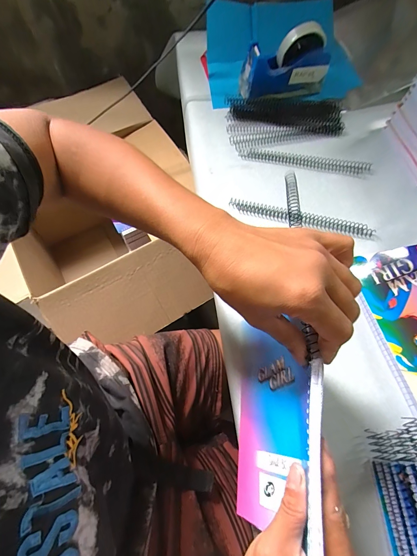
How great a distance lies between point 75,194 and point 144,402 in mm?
300

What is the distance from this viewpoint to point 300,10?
0.582 m

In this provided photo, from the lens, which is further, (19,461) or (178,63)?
(178,63)

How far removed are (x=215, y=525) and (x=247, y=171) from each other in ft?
1.744

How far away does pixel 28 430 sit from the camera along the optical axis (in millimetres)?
194

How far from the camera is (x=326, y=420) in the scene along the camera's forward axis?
0.328 metres

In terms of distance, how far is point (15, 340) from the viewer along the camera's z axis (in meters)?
0.222

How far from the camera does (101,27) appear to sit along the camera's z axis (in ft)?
2.470

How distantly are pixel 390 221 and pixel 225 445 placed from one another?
44.5 centimetres

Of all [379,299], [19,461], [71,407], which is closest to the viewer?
[19,461]

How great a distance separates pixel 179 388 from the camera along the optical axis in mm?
465

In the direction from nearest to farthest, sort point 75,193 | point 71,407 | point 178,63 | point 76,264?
point 71,407, point 75,193, point 178,63, point 76,264

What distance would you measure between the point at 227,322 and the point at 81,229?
27.47 inches

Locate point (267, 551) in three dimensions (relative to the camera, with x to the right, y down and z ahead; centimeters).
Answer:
(3.8, 17.8, 18.6)

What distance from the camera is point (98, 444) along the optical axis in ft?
0.869

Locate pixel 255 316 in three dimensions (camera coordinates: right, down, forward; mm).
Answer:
(33, 27, 200)

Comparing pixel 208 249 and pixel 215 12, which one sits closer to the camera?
pixel 208 249

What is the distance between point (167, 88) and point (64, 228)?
0.533 metres

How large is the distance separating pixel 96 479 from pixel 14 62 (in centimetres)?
109.2

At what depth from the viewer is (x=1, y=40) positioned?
2.521 ft

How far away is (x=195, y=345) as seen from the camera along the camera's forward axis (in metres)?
0.526

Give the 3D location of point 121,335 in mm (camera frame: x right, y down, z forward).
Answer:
(-173, 114, 564)

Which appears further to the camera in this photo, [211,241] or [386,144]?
[386,144]
